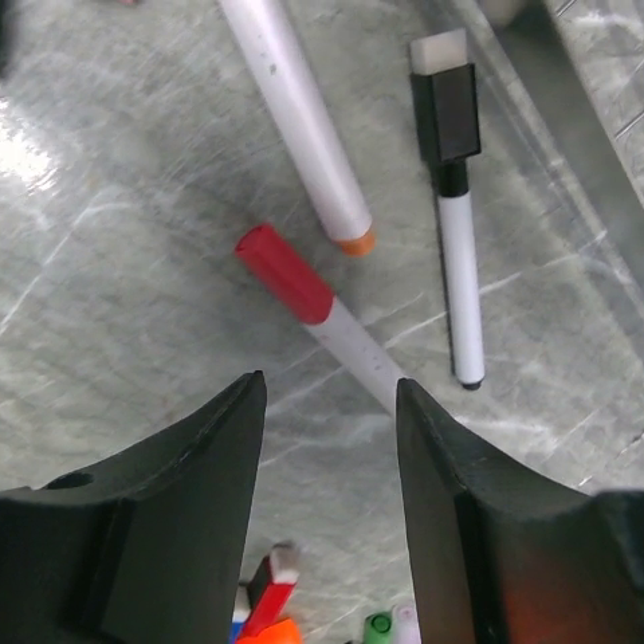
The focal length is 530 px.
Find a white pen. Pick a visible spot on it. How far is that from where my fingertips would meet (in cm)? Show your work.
Where the fingertips would meet: at (330, 388), depth ≈ 14.9 cm
White pen: at (443, 73), depth ≈ 12.7 cm
Forward = object depth - fingertip depth = 12.7 - 14.9 = -2.2 cm
Right of the fingertips ≈ 2.8 cm
Down from the fingertips ≈ -7.9 cm
Distance = √(forward² + right² + down²) = √((-2.2)² + 2.8² + (-7.9)²) = 8.7 cm
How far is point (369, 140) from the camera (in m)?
0.140
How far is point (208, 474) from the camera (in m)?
0.093
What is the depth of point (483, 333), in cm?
18.3
